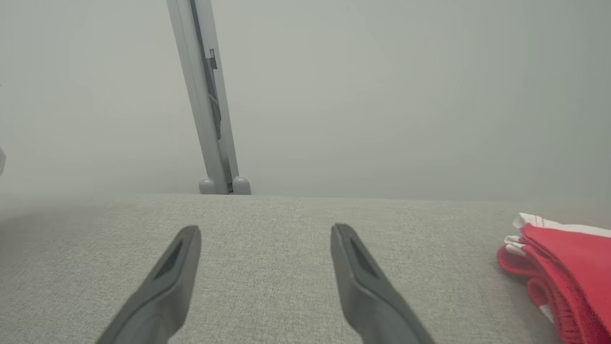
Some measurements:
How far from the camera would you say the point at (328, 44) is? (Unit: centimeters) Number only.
56.3
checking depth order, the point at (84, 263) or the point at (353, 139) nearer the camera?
point at (84, 263)
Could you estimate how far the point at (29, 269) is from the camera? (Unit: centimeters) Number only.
26.7
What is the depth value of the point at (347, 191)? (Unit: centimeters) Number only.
68.9
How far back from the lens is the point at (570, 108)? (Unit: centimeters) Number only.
57.6
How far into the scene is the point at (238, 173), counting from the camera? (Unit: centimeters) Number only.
70.4
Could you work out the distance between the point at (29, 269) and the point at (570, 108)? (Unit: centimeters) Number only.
77.4
